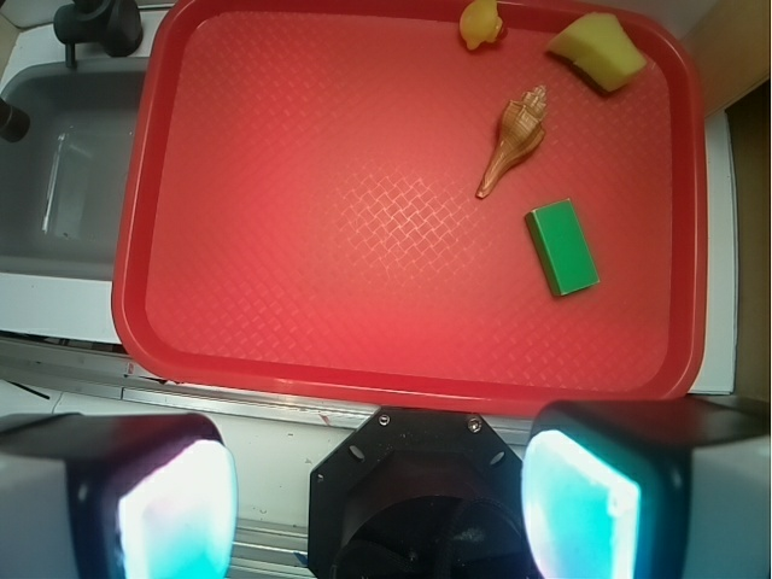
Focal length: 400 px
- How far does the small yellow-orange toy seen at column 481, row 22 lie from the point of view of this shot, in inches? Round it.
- The small yellow-orange toy seen at column 481, row 22 sits about 11 in away.
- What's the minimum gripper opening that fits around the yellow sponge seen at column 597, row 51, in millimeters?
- My estimate is 41 mm.
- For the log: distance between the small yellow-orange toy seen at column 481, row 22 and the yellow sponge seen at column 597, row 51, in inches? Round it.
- They're about 3 in apart.
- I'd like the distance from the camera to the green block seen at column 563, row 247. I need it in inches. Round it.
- It's about 10 in away.
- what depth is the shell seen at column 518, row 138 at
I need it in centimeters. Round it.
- It's about 26 cm away.
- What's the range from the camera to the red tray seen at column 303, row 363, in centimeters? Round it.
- Depth: 28 cm.
